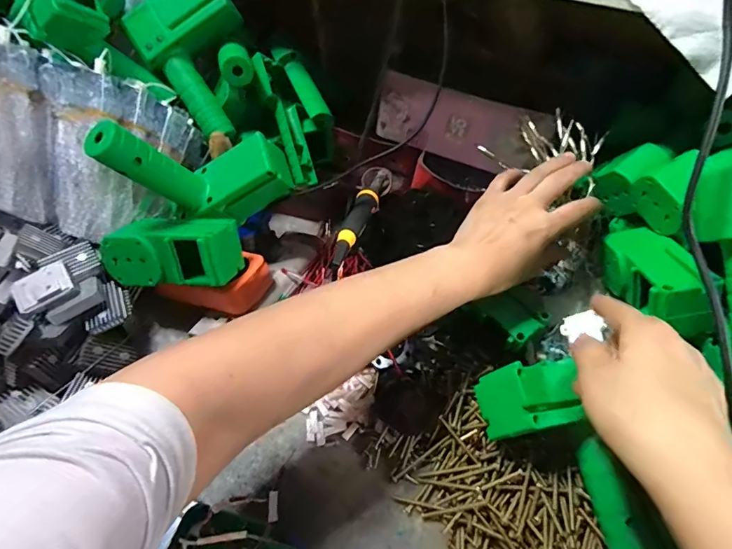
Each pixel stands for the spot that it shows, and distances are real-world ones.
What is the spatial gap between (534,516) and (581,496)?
43 millimetres

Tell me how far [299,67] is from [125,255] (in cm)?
29.6

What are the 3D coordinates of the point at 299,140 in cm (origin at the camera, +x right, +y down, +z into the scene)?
(-7.7, -15.7, 50.9)

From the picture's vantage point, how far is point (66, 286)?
0.392 meters

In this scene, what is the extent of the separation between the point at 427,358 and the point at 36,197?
41.7 cm

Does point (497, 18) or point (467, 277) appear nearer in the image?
point (467, 277)

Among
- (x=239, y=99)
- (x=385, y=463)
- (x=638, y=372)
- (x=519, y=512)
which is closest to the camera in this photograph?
(x=638, y=372)

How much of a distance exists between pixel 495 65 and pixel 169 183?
0.441 m

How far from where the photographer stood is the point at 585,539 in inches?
13.00

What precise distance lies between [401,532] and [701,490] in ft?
0.772

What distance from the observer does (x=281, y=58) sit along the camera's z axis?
1.697 feet

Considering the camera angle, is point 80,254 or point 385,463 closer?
point 385,463

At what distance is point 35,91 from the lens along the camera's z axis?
40.7 cm

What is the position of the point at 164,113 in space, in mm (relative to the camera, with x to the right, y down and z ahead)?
(-207, -166, 454)

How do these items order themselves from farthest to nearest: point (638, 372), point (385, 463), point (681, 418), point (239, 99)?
point (239, 99) > point (385, 463) > point (638, 372) > point (681, 418)

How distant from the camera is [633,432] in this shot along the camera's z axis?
0.663 feet

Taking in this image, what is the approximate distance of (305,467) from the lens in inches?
14.95

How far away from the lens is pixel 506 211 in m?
0.363

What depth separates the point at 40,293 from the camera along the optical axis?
15.19 inches

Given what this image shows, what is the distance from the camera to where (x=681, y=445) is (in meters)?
0.186

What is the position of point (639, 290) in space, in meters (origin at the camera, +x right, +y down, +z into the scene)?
(0.235, 0.014, 0.363)

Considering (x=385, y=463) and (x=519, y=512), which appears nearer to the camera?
(x=519, y=512)

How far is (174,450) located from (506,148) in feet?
1.454
